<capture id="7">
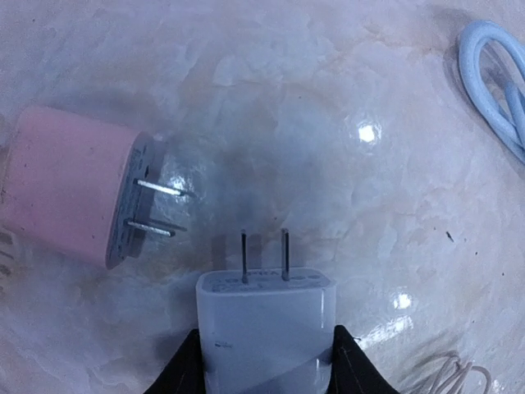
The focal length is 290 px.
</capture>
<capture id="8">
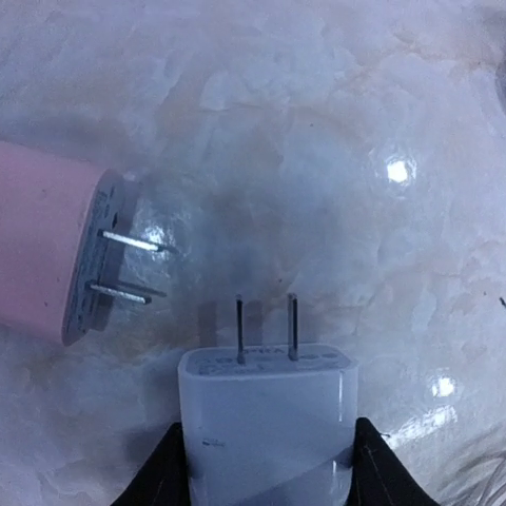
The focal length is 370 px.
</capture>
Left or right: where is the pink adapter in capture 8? left
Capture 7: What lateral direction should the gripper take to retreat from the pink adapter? right
